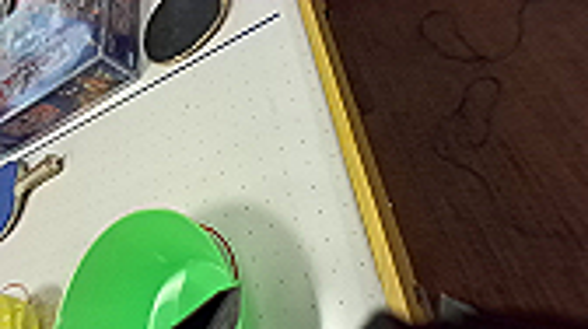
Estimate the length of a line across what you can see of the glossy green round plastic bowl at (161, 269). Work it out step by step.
Actual span ≈ 13.7 cm
Opposite edges: (78, 269), (229, 269)
Apparent span = 229 - 78 = 151 px
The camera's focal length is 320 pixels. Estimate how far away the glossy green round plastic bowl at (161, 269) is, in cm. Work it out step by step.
Distance from the camera = focal length · actual span / apparent span = 320 · 13.7 / 151 = 29.0 cm
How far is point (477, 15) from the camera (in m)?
1.04
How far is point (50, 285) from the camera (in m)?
0.42
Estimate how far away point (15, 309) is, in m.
0.37
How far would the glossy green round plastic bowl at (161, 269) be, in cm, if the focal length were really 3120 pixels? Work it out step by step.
Distance from the camera = focal length · actual span / apparent span = 3120 · 13.7 / 151 = 283.1 cm
